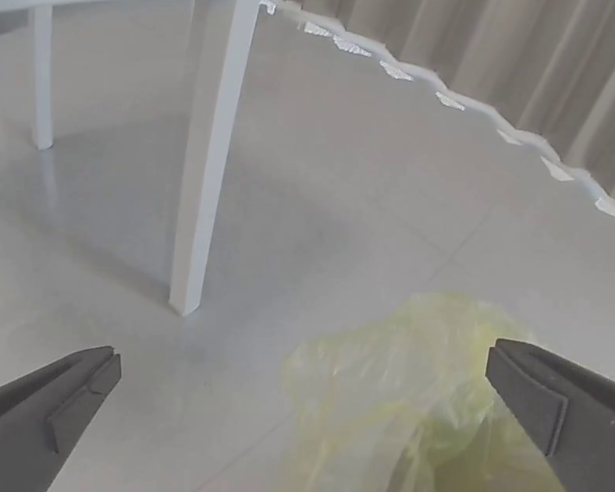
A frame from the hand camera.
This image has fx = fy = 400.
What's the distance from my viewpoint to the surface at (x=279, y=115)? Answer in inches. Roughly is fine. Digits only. 34
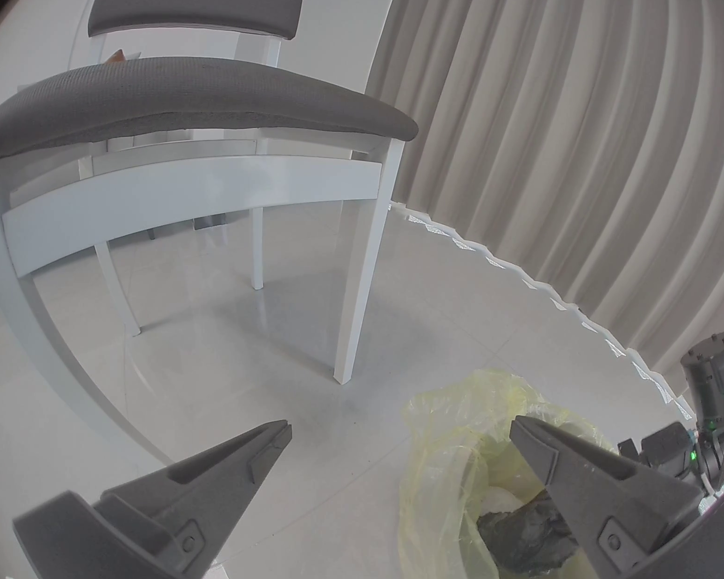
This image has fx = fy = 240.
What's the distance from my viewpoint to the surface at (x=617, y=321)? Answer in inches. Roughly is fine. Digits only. 30
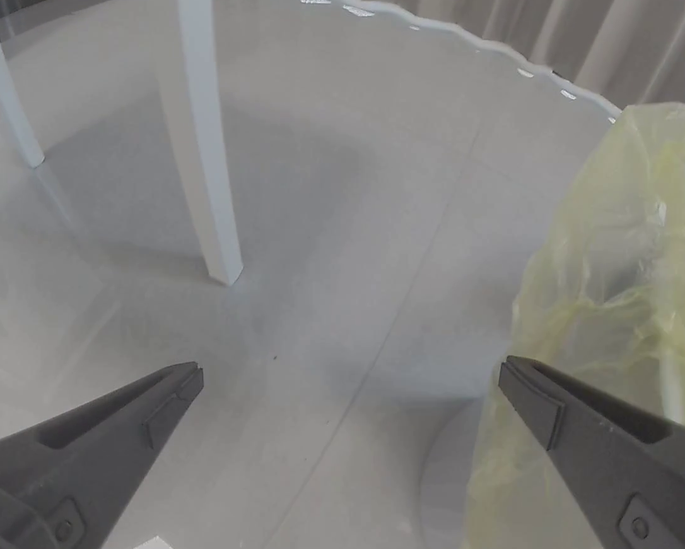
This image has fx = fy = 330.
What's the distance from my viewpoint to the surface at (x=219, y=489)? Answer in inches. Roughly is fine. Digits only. 9
